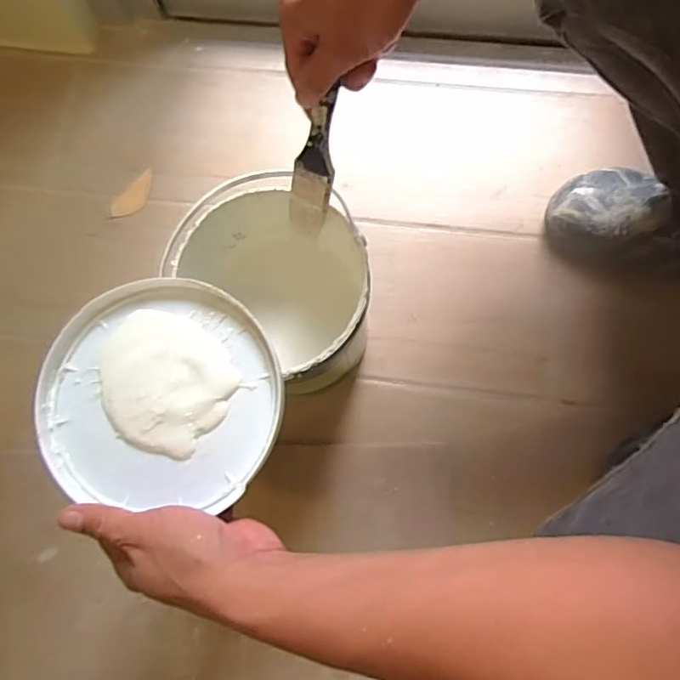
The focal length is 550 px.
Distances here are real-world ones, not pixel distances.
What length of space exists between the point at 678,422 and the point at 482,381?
28.6cm

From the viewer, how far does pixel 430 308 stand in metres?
0.674

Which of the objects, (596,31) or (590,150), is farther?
(590,150)

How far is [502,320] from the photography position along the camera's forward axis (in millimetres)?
662

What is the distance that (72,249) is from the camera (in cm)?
70.1

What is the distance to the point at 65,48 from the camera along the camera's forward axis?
0.751 m

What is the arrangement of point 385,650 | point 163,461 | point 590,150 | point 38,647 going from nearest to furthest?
point 385,650, point 163,461, point 38,647, point 590,150

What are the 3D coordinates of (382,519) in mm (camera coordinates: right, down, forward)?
(48, 203, 618)

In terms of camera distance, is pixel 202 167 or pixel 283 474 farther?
pixel 202 167

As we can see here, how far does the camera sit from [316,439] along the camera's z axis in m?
0.639

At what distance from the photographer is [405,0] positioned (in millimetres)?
342

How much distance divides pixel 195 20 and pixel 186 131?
0.160 metres

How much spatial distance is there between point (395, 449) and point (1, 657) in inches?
19.19

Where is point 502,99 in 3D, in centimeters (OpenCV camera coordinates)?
(21.5, -31.9, 72.4)

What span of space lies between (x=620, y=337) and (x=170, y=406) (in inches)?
20.46

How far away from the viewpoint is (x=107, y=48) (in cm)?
75.1

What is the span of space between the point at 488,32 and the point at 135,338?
0.633m

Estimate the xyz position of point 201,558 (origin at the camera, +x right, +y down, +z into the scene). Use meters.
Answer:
(-0.082, 0.128, 0.321)

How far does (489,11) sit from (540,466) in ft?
1.921

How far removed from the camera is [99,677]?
0.594 m

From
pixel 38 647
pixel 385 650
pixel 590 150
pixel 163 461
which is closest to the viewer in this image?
pixel 385 650

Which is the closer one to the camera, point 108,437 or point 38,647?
point 108,437

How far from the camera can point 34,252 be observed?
0.701m
